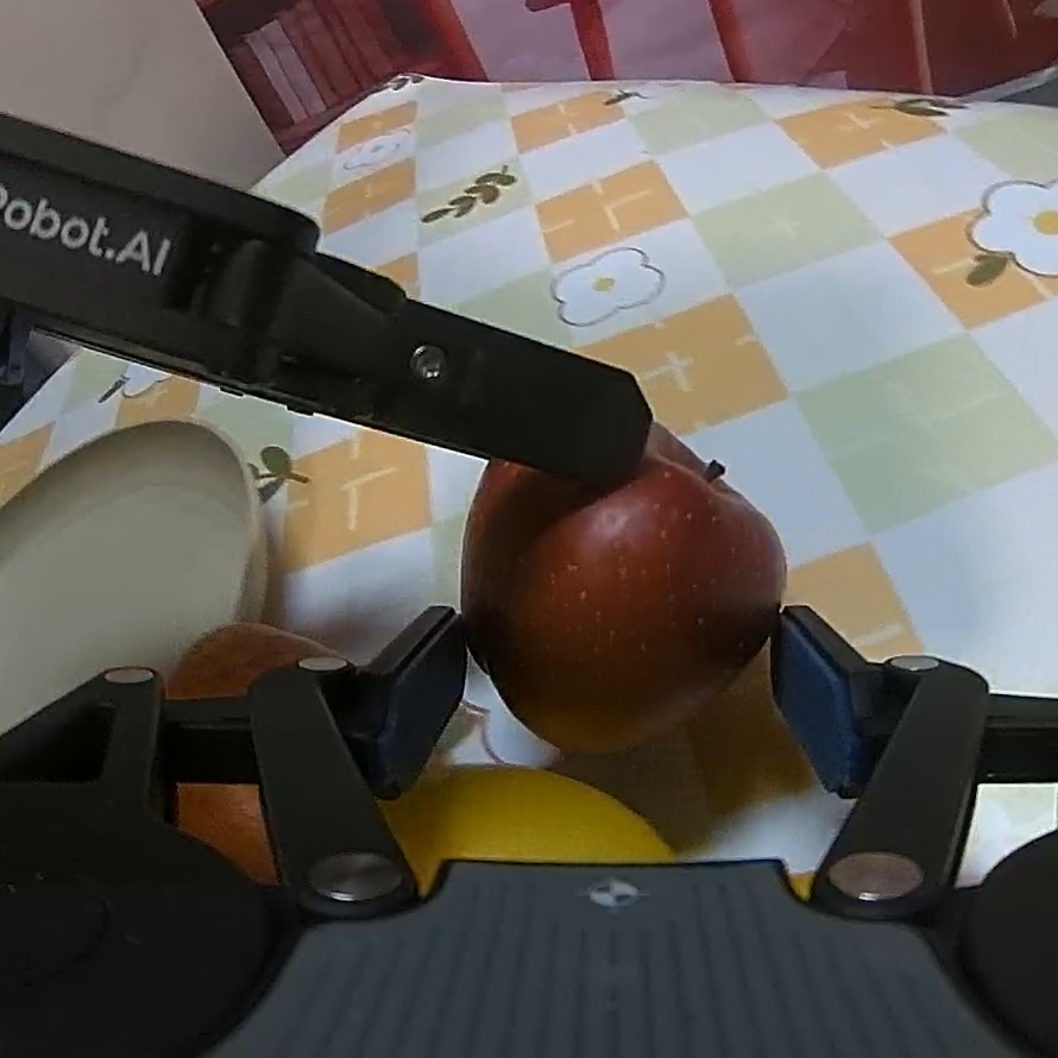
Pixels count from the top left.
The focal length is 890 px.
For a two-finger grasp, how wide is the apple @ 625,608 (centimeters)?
about 5.1 cm
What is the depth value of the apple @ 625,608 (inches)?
about 4.8 in
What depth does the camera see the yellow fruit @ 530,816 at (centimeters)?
about 13.0 cm
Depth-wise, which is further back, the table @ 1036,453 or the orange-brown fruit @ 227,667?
the table
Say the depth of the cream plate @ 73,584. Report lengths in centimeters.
about 28.2 cm
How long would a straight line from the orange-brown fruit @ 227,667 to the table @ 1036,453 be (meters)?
about 0.190 m
